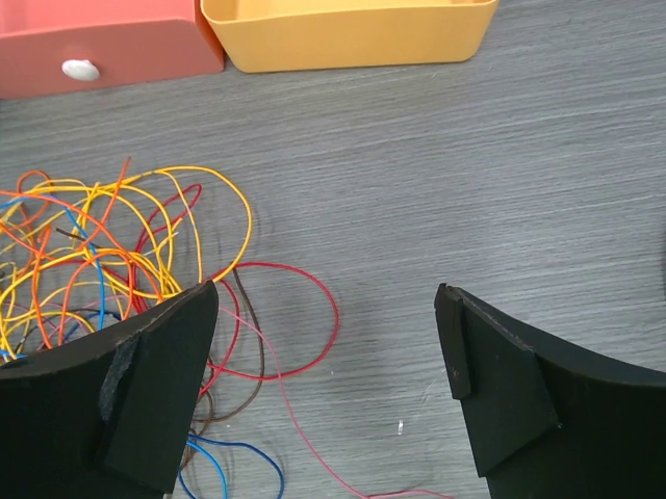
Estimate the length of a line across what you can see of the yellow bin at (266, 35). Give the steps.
Physical span ≈ 17.1 cm
Edges: (216, 36), (483, 36)
Span in pixels = 483 − 216 = 267 px
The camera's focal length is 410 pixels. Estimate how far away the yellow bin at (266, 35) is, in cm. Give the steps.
Distance from the camera = focal length × physical span ÷ span in pixels = 410 × 17.1 ÷ 267 = 26.3 cm
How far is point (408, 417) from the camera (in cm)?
25.4
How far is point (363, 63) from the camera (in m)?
0.288
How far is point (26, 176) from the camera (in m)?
0.303
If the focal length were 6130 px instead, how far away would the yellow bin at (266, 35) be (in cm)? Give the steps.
Distance from the camera = focal length × physical span ÷ span in pixels = 6130 × 17.1 ÷ 267 = 392.6 cm
